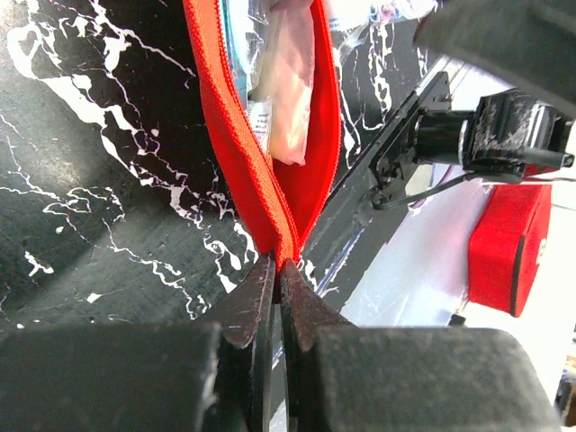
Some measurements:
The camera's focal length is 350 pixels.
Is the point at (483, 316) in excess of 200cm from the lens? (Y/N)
N
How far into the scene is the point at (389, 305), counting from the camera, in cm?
Approximately 48.4cm.
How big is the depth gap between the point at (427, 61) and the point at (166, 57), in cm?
About 23.1cm further away.
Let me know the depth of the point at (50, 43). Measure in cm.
Roughly 15.8cm from the viewpoint.
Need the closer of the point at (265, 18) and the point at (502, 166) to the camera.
The point at (265, 18), I think.
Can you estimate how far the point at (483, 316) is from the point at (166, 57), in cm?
It's about 93.8cm.
